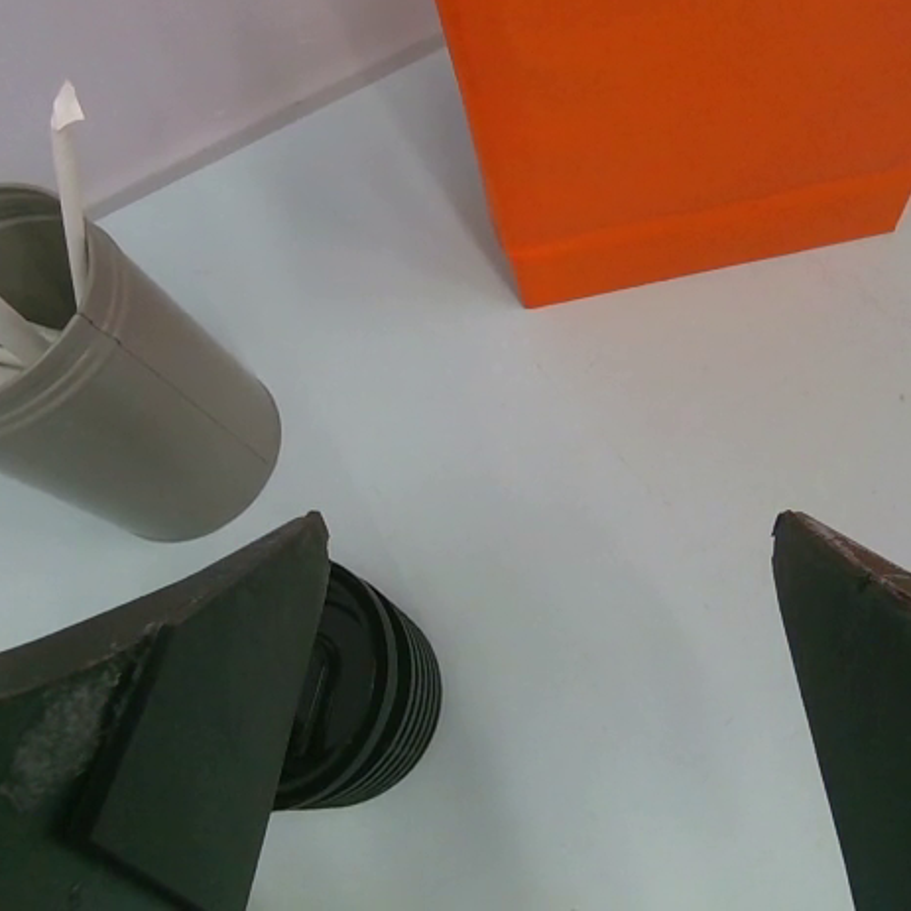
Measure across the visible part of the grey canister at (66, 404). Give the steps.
Real span ≈ 10.2 cm
Edge pixels: (31, 485), (131, 260)
Span in pixels = √((131 − 31)² + (485 − 260)²) = 246 px
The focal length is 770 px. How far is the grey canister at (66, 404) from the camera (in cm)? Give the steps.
Distance from the camera = focal length × real span / span in pixels = 770 × 10.2 / 246 = 31.9 cm
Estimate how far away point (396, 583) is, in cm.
37.6
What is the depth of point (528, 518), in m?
0.38
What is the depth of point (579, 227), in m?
0.37
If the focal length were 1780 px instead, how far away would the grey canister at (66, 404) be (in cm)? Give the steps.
Distance from the camera = focal length × real span / span in pixels = 1780 × 10.2 / 246 = 73.8 cm
